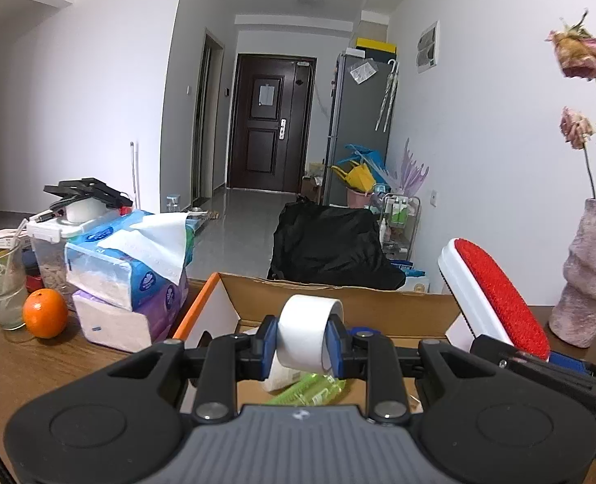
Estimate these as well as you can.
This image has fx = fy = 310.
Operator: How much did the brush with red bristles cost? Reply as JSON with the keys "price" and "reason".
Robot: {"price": null, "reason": "The photo doesn't show what the brush cost, so I can't tell."}
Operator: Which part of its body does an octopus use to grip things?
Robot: An octopus grips things with the suckers on its arms.
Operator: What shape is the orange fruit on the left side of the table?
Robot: The orange fruit is round, like a ball.
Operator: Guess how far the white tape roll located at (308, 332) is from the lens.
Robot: 12.5 cm
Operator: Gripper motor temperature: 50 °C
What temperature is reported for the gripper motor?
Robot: 50 °C
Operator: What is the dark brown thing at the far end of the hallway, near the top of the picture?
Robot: A closed door
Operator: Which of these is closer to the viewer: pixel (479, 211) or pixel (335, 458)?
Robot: Pixel (335, 458)
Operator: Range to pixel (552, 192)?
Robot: 71.2 cm
